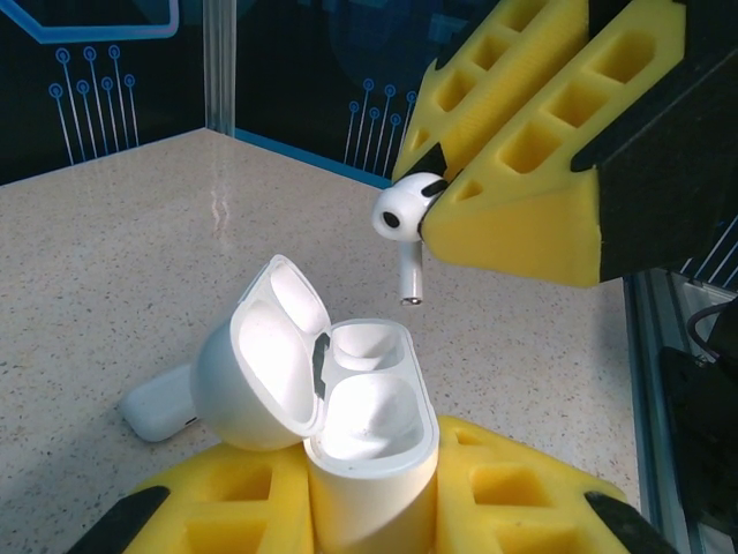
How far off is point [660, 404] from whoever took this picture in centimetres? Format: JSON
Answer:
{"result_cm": 40.3}
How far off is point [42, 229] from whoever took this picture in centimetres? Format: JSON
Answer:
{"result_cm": 45.9}
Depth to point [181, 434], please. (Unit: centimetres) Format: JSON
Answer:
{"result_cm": 30.0}
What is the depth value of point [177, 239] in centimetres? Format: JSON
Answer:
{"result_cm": 48.6}
